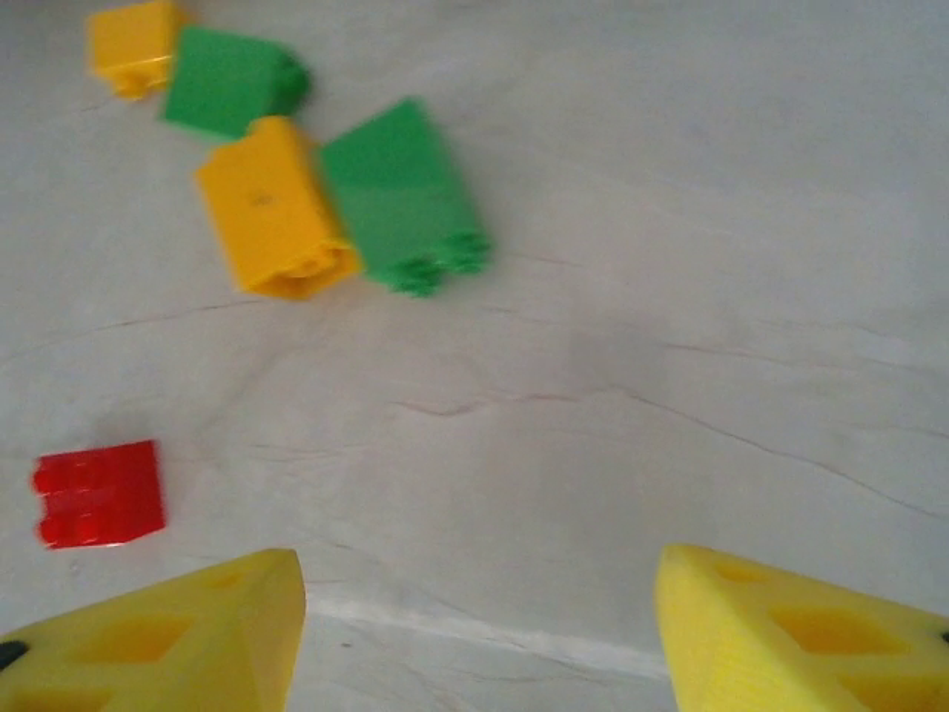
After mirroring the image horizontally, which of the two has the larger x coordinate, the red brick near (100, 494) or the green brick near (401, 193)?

The red brick

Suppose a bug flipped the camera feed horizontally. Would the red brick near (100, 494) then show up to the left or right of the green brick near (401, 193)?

Right

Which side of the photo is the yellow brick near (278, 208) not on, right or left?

Right

